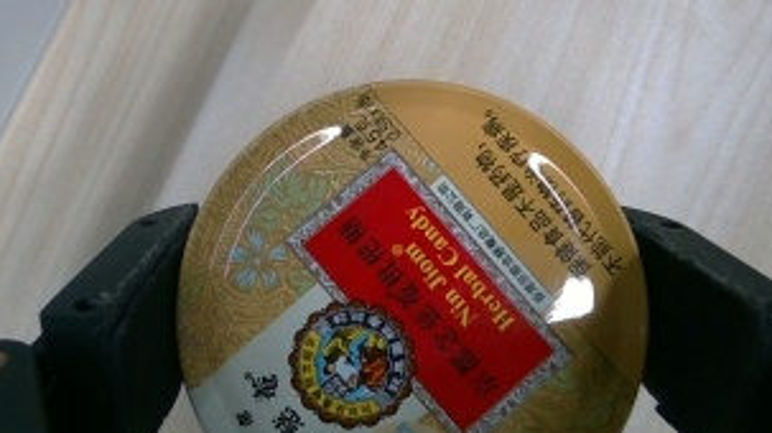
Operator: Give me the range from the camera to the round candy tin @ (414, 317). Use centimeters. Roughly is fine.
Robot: 8 centimeters
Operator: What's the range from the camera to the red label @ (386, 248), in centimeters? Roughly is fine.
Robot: 8 centimeters
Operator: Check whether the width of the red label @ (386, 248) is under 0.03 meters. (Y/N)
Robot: Y
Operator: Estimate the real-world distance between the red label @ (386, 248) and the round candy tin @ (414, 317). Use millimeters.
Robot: 10 millimeters
